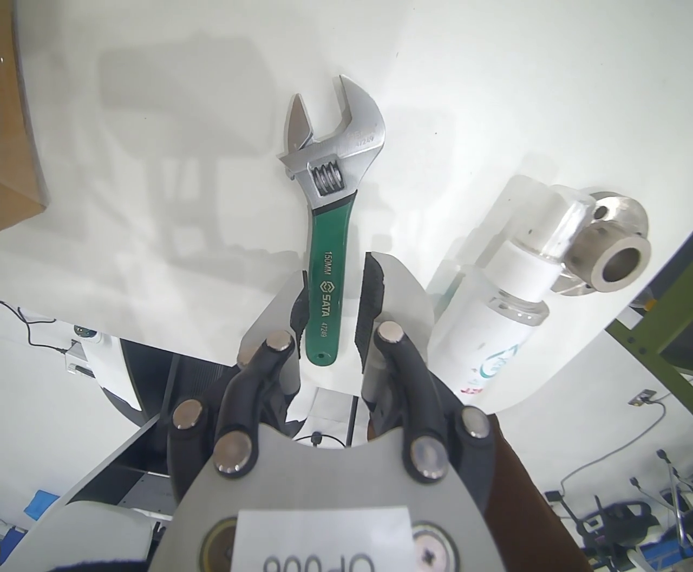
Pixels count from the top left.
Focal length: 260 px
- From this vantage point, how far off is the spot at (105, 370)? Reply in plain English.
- The spot at (105, 370) has a depth from the camera of 60.4 cm.
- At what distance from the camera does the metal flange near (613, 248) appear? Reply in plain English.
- From where the picture was taken, the metal flange near (613, 248) is about 10.3 cm away.
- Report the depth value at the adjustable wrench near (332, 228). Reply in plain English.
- From the lens, the adjustable wrench near (332, 228) is about 11.4 cm away.
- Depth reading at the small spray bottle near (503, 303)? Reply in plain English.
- The estimated depth of the small spray bottle near (503, 303) from the camera is 11.1 cm.
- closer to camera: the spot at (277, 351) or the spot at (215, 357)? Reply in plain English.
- Between the spot at (277, 351) and the spot at (215, 357), the one that comes first in depth is the spot at (277, 351).
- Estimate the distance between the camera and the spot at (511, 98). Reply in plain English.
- The picture puts the spot at (511, 98) at a depth of 9.9 cm.
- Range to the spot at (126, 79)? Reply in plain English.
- The distance between the lens and the spot at (126, 79) is 10.0 cm.
